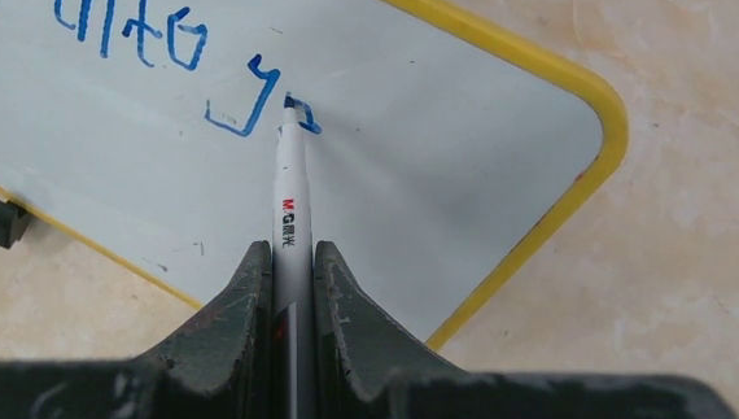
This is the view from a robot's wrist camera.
Range to the spot at (384, 341)? -> 3.3 inches
What's the length of the vector from the spot at (362, 64) to the spot at (358, 269)? -> 3.6 inches
So how far away from us is the spot at (542, 60) in this picture? -> 5.6 inches
Tell me the distance from the viewpoint to the spot at (358, 269). -> 8.8 inches
